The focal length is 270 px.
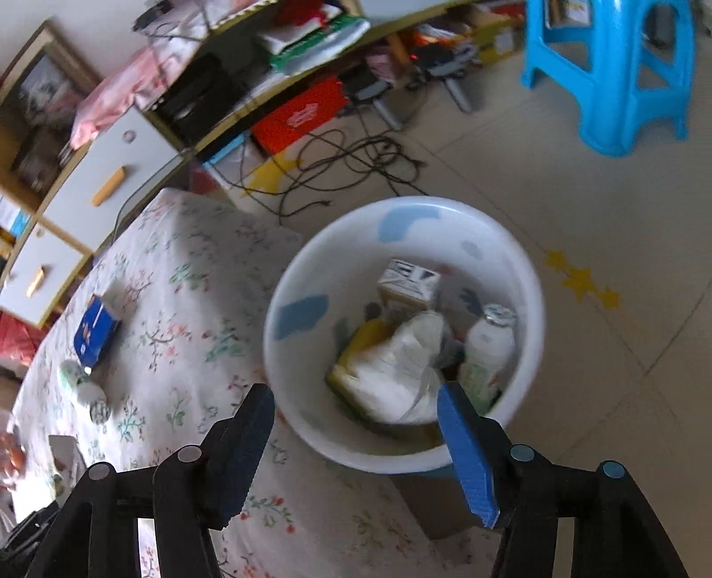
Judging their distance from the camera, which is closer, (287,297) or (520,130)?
(287,297)

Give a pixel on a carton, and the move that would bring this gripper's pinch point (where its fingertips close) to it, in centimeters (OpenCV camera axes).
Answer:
[410,280], offset (4.5, -5.0, 11.7)

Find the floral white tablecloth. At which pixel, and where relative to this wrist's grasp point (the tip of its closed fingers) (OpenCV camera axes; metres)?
(187, 289), offset (-0.151, -0.044, 0.119)

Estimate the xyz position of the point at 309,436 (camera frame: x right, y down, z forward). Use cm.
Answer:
(-2.7, 8.4, 17.0)

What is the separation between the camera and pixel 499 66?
62.4 centimetres

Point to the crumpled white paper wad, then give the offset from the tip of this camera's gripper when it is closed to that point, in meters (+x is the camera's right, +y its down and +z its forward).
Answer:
(396,365), offset (0.030, 0.012, 0.087)

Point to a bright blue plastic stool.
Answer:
(610, 67)

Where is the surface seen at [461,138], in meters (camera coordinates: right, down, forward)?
(0.232, -0.344, 0.566)

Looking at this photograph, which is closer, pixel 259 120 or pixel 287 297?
pixel 287 297

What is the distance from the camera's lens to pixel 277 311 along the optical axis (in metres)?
0.222

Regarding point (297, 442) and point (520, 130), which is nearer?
point (297, 442)

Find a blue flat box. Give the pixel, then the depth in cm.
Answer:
(96, 329), 23.7 cm

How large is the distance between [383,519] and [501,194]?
0.531m

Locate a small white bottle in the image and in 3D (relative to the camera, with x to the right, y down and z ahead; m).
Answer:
(490, 343), at (0.091, 0.030, 0.187)

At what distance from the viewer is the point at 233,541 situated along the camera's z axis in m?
0.147

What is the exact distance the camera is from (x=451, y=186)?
1.746 ft

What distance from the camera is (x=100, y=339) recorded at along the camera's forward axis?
0.793ft

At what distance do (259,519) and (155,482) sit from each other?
133 millimetres

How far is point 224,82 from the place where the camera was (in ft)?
1.670

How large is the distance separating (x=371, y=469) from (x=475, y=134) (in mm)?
659

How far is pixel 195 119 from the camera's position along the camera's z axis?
52.9cm

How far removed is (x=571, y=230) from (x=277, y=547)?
57.2 cm

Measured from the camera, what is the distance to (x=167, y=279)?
263 millimetres
